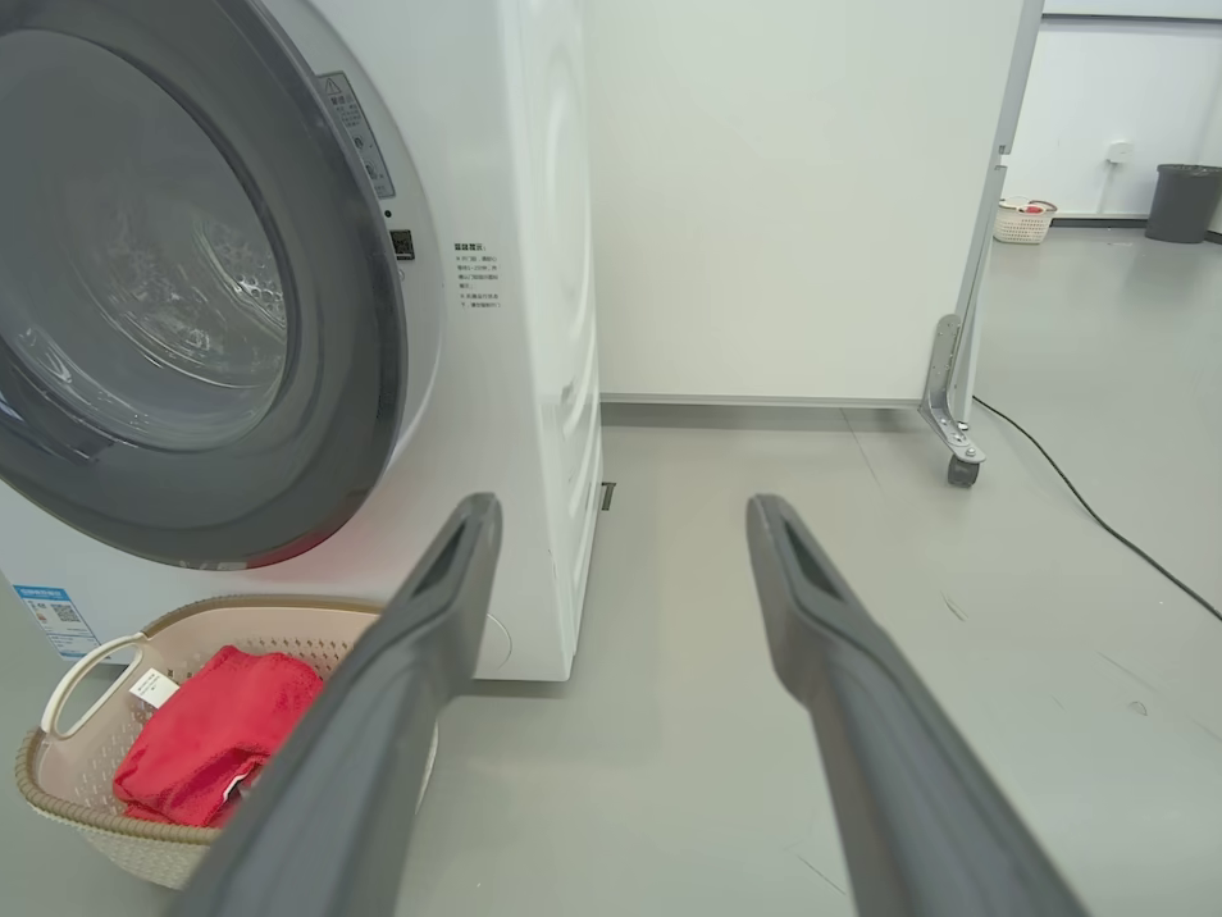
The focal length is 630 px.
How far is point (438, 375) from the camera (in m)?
0.456
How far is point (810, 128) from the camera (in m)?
0.865
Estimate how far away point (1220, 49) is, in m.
2.537
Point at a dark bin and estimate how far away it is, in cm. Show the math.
Pixel: (1186, 204)
Edge pixels: (1153, 195), (1216, 209)
Span in the image = √((1216 − 1153)² + (209 − 195)²) = 65 px
Actual span ≈ 25.8 cm
Depth = focal length × actual span / span in the image = 630 × 25.8 / 65 = 250.1 cm
